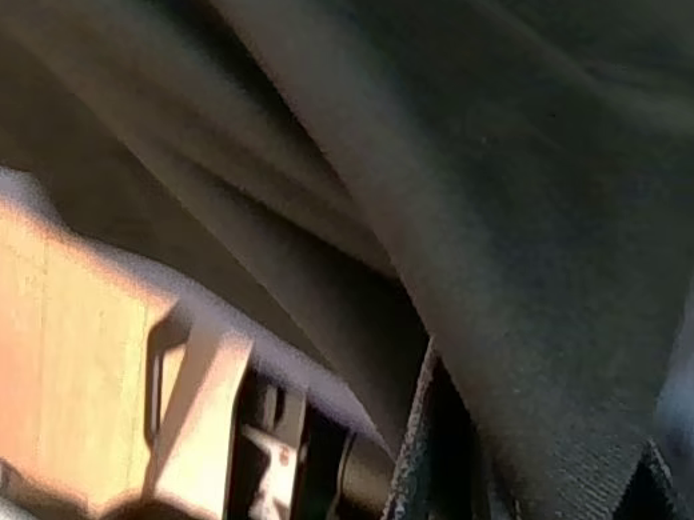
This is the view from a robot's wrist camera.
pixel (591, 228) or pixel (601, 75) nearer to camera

pixel (591, 228)

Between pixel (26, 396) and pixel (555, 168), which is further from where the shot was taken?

pixel (26, 396)

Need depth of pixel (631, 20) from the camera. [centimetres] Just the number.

16.4

